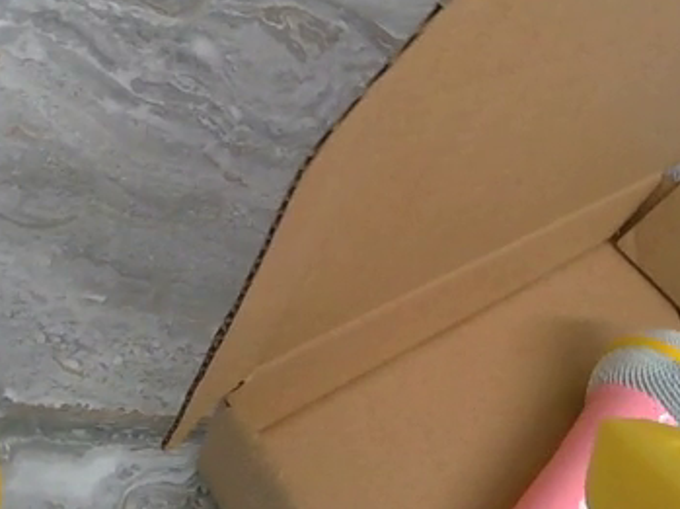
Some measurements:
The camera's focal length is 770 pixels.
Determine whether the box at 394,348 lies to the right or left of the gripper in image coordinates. right
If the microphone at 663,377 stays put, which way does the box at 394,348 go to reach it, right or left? right
